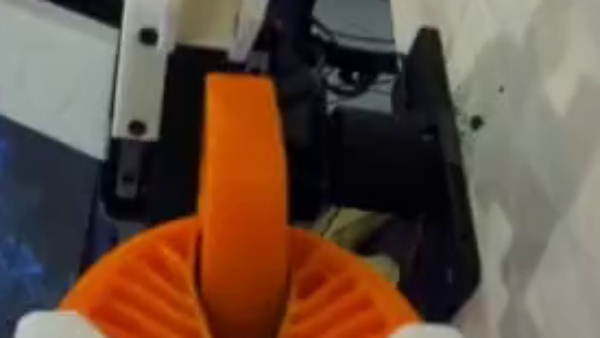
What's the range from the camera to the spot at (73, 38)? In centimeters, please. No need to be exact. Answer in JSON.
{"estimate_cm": 35}
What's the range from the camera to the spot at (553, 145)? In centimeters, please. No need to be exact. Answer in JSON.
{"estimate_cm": 37}
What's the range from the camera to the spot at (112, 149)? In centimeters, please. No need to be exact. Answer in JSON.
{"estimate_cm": 35}
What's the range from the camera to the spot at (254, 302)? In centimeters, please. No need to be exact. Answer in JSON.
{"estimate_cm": 17}
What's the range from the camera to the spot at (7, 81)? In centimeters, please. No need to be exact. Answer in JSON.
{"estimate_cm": 36}
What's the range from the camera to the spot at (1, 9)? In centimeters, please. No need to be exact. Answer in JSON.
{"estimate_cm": 35}
